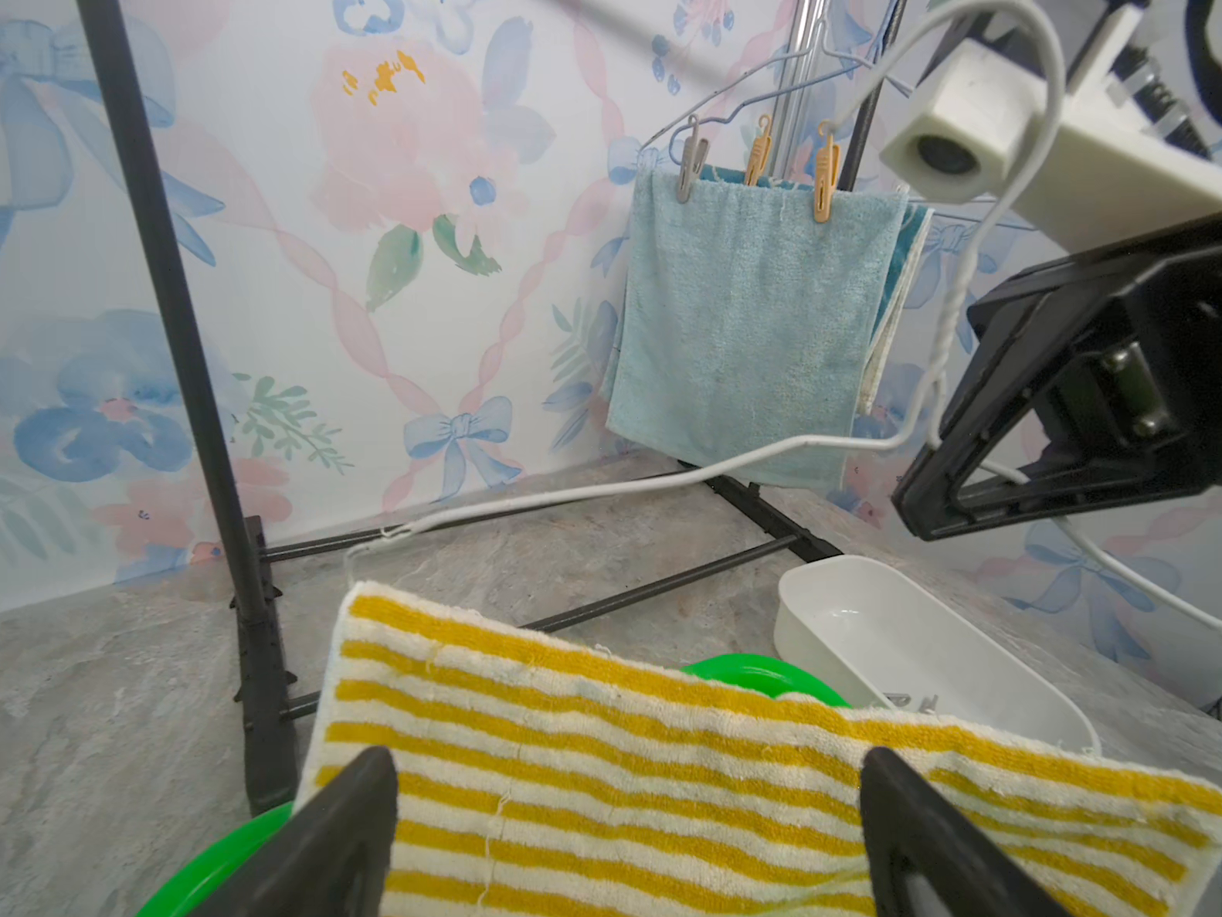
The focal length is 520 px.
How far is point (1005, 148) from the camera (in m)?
0.138
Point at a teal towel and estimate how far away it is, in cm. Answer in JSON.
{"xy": [755, 294], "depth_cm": 54.9}
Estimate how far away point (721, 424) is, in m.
0.616
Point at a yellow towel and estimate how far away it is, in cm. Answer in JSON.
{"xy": [611, 789], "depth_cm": 16.6}
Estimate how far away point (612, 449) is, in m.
0.854
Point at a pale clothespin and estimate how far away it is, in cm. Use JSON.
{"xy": [693, 156], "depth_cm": 54.5}
